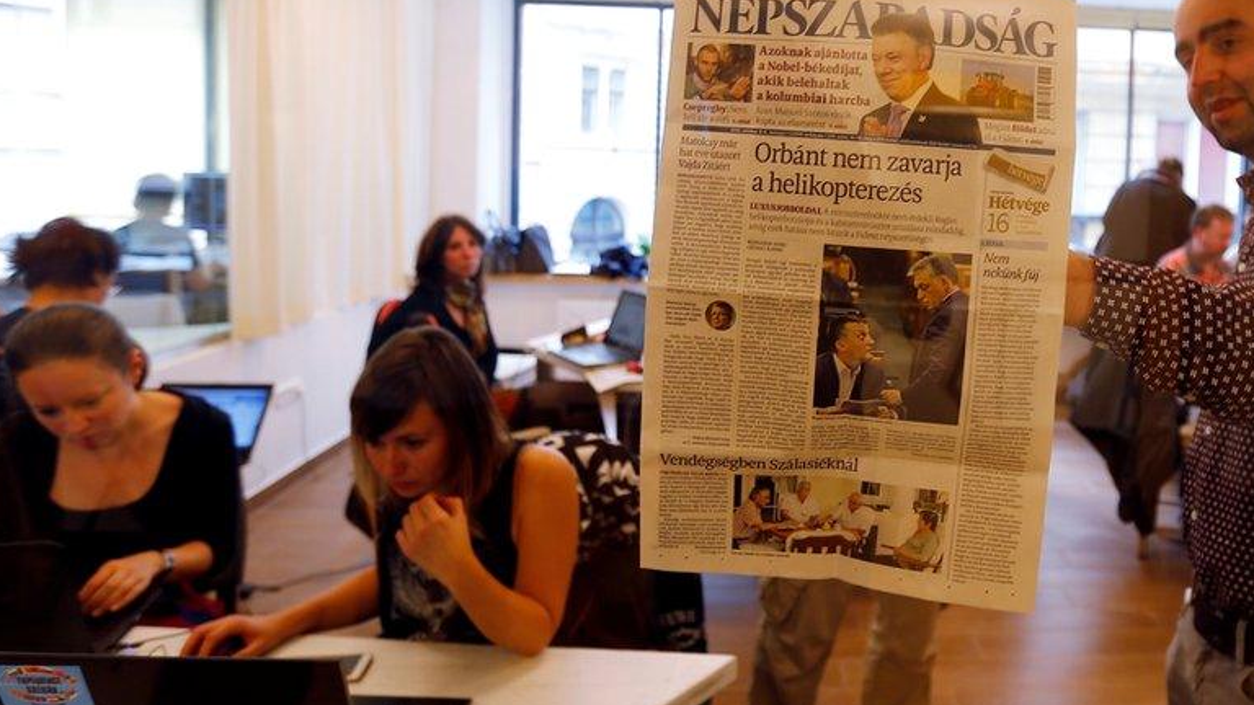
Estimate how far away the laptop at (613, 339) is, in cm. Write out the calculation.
Edges: (562, 335), (645, 335)
Actual size ≈ 30.5 cm
Apparent size = 645 - 562 = 83 px
Focal length ≈ 1100 px
Distance from the camera = focal length · actual size / apparent size = 1100 · 30.5 / 83 = 404.2 cm
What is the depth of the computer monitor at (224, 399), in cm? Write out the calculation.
Edges: (164, 388), (275, 388)
Actual size ≈ 31.8 cm
Apparent size = 275 - 164 = 111 px
Distance from the camera = focal length · actual size / apparent size = 1100 · 31.8 / 111 = 315.1 cm
